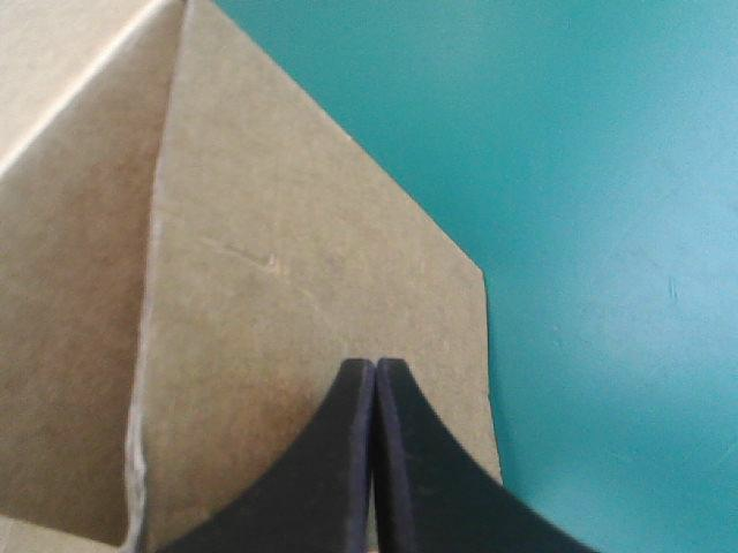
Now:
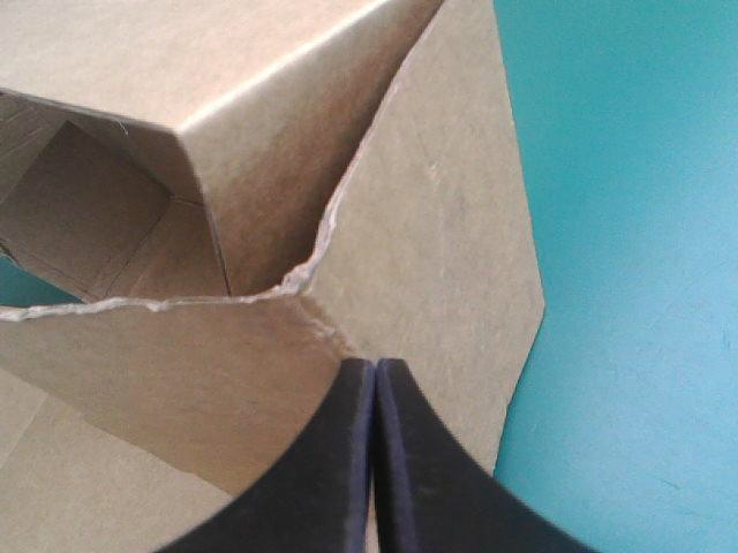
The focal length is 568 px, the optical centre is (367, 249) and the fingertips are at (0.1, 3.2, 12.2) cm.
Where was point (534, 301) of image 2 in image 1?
[469, 279]
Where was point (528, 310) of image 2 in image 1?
[467, 293]
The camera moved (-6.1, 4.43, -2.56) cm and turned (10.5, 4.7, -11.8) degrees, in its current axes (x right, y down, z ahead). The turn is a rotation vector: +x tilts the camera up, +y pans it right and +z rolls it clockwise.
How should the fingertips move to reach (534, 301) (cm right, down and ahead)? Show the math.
In image 1: (469, 279)
Lens distortion: small
Corrected for the turn = (469, 279) rotated by (-10.5, -4.7, 11.8) degrees = (405, 400)
Parallax in x = 405 − 534 = -129 px
Pixels from centre = 405 − 367 = 38 px
Depth = (focal length × move right − pixels from centre × move ahead) ÷ parallax = (568 × (-6.1) − 38 × (-2.56)) ÷ (-129) = (-3464.8 − (-97.28)) ÷ (-129) = -3367.52 ÷ (-129) = 26.1 cm
Right of the camera = (x − centre x) × depth ÷ focal length = (534 − 367) × 26.1 ÷ 568 = 7.7 cm
Down from the camera = (y − centre y) × depth ÷ focal length = (301 − 249) × 26.1 ÷ 568 = 2.4 cm
From the fingertips = (right, down, depth) − fingertips = (7.7, 2.4, 26.1) − (0.1, 3.2, 12.2) = (7.6, -0.8, 13.9) cm
Between the fingers? no
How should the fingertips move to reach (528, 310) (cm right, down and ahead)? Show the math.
In image 1: (467, 293)
Lens distortion: small
Corrected for the turn = (467, 293) rotated by (-10.5, -4.7, 11.8) degrees = (400, 414)
Parallax in x = 400 − 528 = -128 px
Pixels from centre = 400 − 367 = 33 px
Depth = (focal length × move right − pixels from centre × move ahead) ÷ parallax = (568 × (-6.1) − 33 × (-2.56)) ÷ (-128) = (-3464.8 − (-84.48)) ÷ (-128) = -3380.32 ÷ (-128) = 26.4 cm
Right of the camera = (x − centre x) × depth ÷ focal length = (528 − 367) × 26.4 ÷ 568 = 7.5 cm
Down from the camera = (y − centre y) × depth ÷ focal length = (310 − 249) × 26.4 ÷ 568 = 2.8 cm
From the fingertips = (right, down, depth) − fingertips = (7.5, 2.8, 26.4) − (0.1, 3.2, 12.2) = (7.4, -0.4, 14.2) cm
Between the fingers? no
